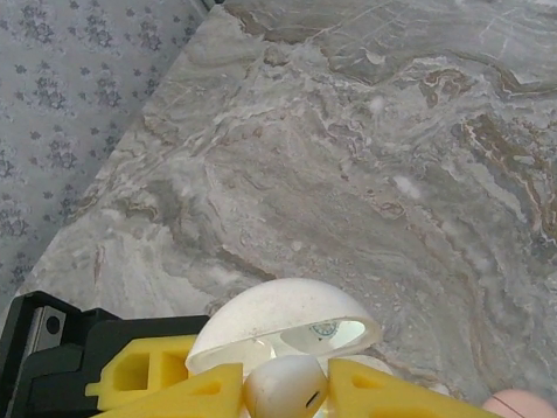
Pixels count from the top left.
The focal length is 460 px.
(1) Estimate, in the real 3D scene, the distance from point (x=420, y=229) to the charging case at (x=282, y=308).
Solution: 30.6 cm
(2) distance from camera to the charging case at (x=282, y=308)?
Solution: 10.2 cm
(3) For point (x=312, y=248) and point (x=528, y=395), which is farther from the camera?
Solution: point (x=312, y=248)
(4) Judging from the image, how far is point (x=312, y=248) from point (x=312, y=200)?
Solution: 5.3 cm
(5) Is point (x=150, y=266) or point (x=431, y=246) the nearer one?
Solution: point (x=431, y=246)
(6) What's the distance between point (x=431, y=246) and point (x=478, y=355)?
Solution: 9.2 cm
